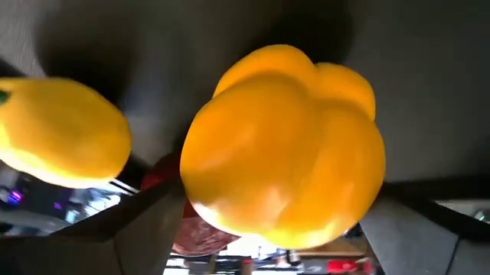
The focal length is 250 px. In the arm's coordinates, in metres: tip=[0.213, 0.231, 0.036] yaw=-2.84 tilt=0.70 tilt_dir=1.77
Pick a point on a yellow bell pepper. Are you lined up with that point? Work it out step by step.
Yellow bell pepper: at (283, 160)
Going straight down, the gripper lands at: (272, 107)
Offset right in the image ≈ 0.001 m
Offset up in the image ≈ 0.041 m, ignoring height (the point only appears below the landing spot because of the viewpoint)
Image right, in the arm's axes = (cos(yaw), sin(yaw)) = (cos(-2.84), sin(-2.84)) = (-0.955, -0.297)
Image up, in the arm's axes = (-sin(yaw), cos(yaw)) = (0.297, -0.955)
Move = offset right × image right + offset up × image up = 0.001 × (-0.955, -0.297) + 0.041 × (0.297, -0.955) = (0.011, -0.039) m
Target = tip + move = (0.213, 0.231) + (0.011, -0.039) = (0.224, 0.192) m
Distance to move = √(0.011² + (-0.039)²) = 0.041 m
Lined up (within 0.02 m)? 0.041 ≥ 0.02, so no
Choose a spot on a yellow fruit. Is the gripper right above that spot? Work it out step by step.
Yellow fruit: at (65, 136)
Going straight down, the gripper lands at: (272, 107)
Offset right in the image ≈ -0.083 m
Offset up in the image ≈ 0.023 m, ignoring height (the point only appears below the landing spot because of the viewpoint)
Image right, in the arm's axes = (cos(yaw), sin(yaw)) = (cos(-2.84), sin(-2.84)) = (-0.955, -0.297)
Image up, in the arm's axes = (-sin(yaw), cos(yaw)) = (0.297, -0.955)
Move = offset right × image right + offset up × image up = -0.083 × (-0.955, -0.297) + 0.023 × (0.297, -0.955) = (0.086, 0.003) m
Target = tip + move = (0.213, 0.231) + (0.086, 0.003) = (0.299, 0.234) m
Distance to move = √(0.086² + 0.003²) = 0.086 m
Lined up (within 0.02 m)? 0.086 ≥ 0.02, so no
